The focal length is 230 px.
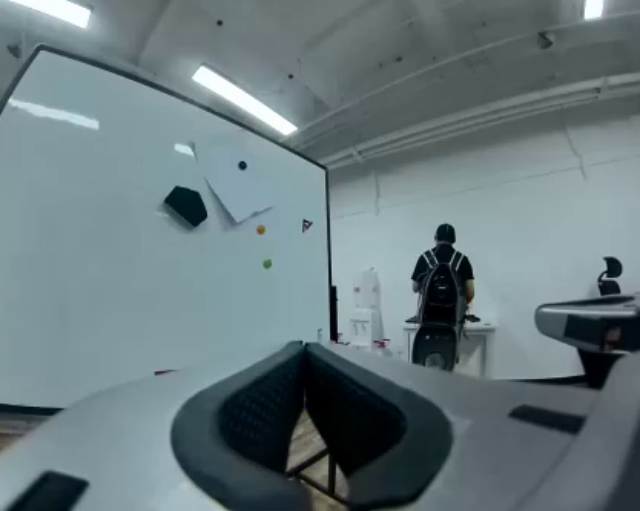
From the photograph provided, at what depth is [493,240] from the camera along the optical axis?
2.280 meters

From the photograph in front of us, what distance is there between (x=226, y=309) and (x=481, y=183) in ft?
9.736

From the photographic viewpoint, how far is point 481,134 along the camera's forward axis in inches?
93.75

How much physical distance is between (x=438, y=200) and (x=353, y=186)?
49.44 inches

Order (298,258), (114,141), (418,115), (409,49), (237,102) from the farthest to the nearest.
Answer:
(418,115) > (409,49) > (237,102) > (298,258) > (114,141)

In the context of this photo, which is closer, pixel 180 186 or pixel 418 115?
pixel 180 186

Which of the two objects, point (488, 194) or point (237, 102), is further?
point (488, 194)

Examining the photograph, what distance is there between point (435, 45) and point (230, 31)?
7.831ft

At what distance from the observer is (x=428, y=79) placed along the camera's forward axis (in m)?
2.198

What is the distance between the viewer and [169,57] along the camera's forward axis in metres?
1.879

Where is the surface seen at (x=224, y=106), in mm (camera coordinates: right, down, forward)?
(-1380, -2163, 2799)

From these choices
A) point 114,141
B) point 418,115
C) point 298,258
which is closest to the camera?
point 114,141

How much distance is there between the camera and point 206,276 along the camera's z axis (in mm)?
625

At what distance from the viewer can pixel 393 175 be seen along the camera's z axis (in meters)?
3.045

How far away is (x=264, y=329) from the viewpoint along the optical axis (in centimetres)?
76.5

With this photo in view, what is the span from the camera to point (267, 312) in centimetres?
77.9

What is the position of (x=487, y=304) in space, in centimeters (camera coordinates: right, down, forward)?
(181.5, 56.7, 225.1)

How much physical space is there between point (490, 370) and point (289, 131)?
3.479 metres

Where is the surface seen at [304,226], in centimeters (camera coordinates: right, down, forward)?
(-6.4, -12.1, 95.7)

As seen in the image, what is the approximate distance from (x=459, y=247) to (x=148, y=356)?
288.6 centimetres

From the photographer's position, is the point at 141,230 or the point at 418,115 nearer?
the point at 141,230

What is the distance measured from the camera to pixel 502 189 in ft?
7.352

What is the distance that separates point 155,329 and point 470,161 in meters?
3.285
